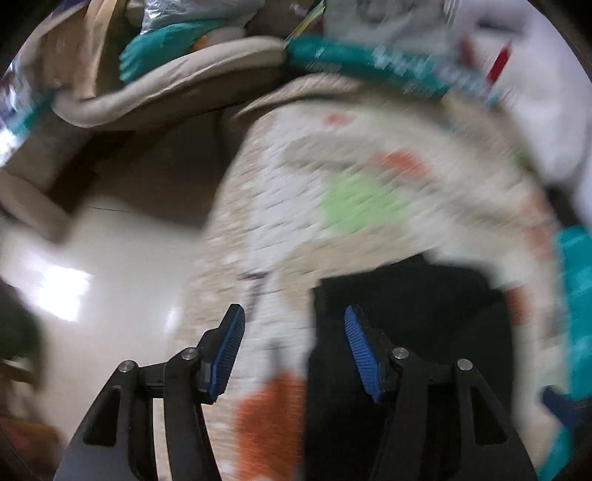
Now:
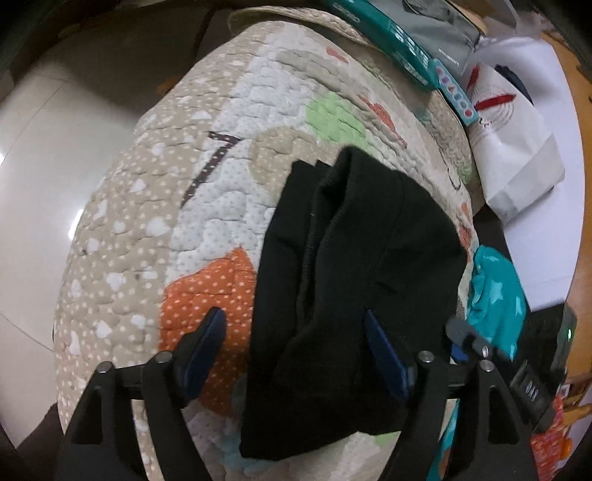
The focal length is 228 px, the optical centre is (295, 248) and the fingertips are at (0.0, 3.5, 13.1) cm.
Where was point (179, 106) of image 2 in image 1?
[213, 250]
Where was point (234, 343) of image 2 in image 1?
[291, 434]
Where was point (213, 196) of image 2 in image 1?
[259, 332]
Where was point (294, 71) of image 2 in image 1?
[300, 169]
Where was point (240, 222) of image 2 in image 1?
[283, 348]
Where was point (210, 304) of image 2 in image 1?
[269, 413]
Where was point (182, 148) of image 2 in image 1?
[226, 294]
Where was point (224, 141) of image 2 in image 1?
[258, 279]
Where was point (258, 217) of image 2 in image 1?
[296, 340]
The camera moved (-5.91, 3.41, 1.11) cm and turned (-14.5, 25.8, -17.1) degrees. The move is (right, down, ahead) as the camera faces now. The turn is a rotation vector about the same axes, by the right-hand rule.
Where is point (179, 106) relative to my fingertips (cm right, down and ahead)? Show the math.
Same point in image 1: (213, 250)
Lens distortion: too large to triangulate
Depth by eye ~ 14.4 cm
Right of the camera ~ -9.6 cm
Down from the camera ~ -11.9 cm
From the fingertips = (right, down, depth) - fingertips = (-9.6, -11.9, 14.4) - (0.0, 3.5, 13.1) = (-9.6, -15.4, 1.3) cm
Would the fingertips close on that exact spot? no
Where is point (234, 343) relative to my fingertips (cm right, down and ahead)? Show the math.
Same point in image 1: (291, 434)
Lens distortion: too large to triangulate
Depth by eye ~ 11.5 cm
Right of the camera ~ -3.4 cm
Down from the camera ~ 5.2 cm
From the fingertips = (right, down, depth) - fingertips = (-3.4, 5.2, 11.5) - (0.0, 3.5, 13.1) = (-3.4, 1.7, -1.6) cm
Would the fingertips close on that exact spot? maybe
